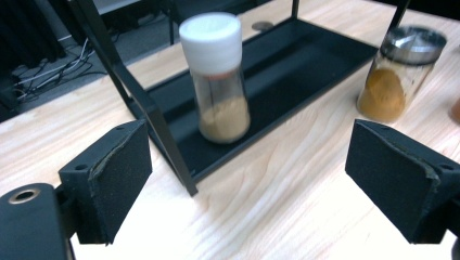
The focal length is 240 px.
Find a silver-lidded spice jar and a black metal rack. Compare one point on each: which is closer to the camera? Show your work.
Silver-lidded spice jar: pixel (400, 74), depth ≈ 26.0 cm
Black metal rack: pixel (303, 69), depth ≈ 38.2 cm
Depths: 26.0 < 38.2
Answer: silver-lidded spice jar
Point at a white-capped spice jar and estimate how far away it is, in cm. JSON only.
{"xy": [215, 76], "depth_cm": 23.0}
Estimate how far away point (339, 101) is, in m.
0.315
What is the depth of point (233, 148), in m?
0.274
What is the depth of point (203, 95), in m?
0.250
